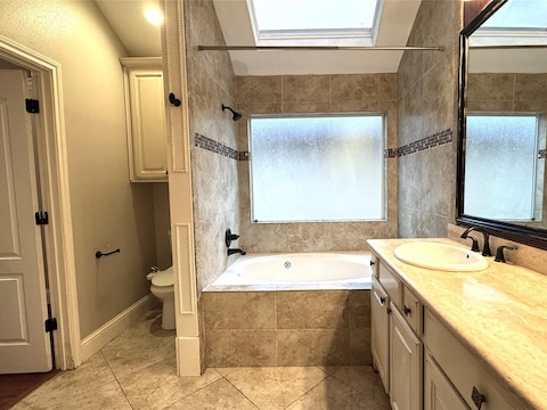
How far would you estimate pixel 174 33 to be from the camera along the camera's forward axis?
1894 millimetres

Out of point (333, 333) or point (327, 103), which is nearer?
point (333, 333)

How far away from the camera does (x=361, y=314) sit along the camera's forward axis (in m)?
1.96

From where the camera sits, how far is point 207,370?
2087 millimetres

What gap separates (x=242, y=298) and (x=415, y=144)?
1930 mm

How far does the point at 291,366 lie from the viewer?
204 cm

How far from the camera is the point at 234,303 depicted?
6.80 ft

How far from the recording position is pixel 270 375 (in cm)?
198

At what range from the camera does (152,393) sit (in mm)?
1919

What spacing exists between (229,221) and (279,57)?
168cm

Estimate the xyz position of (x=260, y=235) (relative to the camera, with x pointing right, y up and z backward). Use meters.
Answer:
(-0.12, -0.33, -3.14)

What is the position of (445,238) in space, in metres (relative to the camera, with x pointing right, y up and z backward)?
(1.17, -0.23, -1.77)

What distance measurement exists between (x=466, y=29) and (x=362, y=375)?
7.57 ft

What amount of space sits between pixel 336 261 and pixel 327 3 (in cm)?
238

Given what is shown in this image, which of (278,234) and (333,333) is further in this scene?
(278,234)

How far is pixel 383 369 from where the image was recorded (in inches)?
61.8

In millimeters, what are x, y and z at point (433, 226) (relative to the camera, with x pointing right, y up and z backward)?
(1228, -162, -1996)

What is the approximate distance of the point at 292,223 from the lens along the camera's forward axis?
3.10 metres

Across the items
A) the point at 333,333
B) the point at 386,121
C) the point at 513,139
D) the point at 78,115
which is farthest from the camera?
the point at 386,121

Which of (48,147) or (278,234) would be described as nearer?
(48,147)

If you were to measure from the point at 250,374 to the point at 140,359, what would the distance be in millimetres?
907

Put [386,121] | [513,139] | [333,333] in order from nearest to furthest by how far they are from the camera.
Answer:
1. [513,139]
2. [333,333]
3. [386,121]

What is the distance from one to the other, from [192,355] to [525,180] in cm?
226
